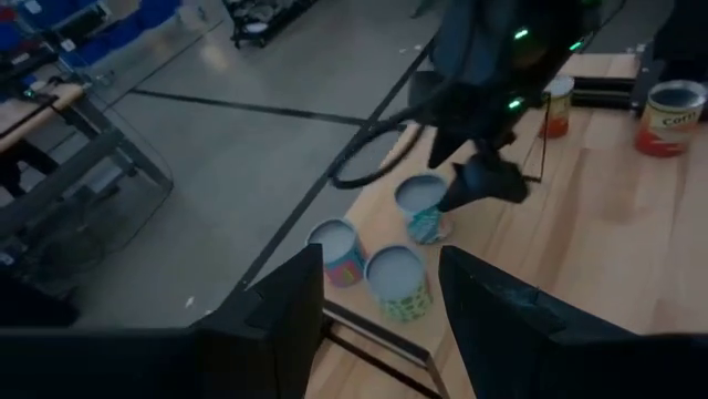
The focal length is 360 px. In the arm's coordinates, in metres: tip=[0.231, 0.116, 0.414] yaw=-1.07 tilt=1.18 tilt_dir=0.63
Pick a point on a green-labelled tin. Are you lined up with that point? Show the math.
Green-labelled tin: at (399, 282)
Spot straight below the gripper: below the image
Gap right in the image ≈ -0.034 m
Gap up in the image ≈ 0.143 m
Image right, in the arm's axes = (cos(yaw), sin(yaw)) = (cos(-1.07), sin(-1.07)) = (0.480, -0.877)
Image up, in the arm's axes = (-sin(yaw), cos(yaw)) = (0.877, 0.480)
Move = gap right × image right + gap up × image up = -0.034 × (0.480, -0.877) + 0.143 × (0.877, 0.480) = (0.109, 0.098) m
Target = tip + move = (0.231, 0.116) + (0.109, 0.098) = (0.340, 0.214) m
Length of the move = √(0.109² + 0.098²) = 0.147 m
Lined up (within 0.02 m)? 0.147 ≥ 0.02, so no
